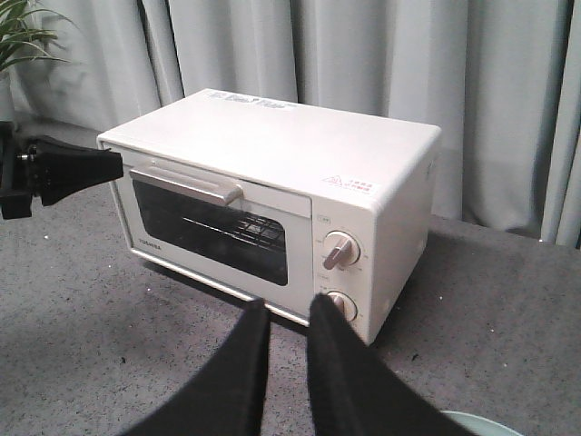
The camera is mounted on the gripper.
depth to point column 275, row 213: 444 mm
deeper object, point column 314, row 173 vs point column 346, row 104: point column 346, row 104
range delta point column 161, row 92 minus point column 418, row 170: 497 mm
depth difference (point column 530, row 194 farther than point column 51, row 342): 133 mm
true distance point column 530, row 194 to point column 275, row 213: 422 mm
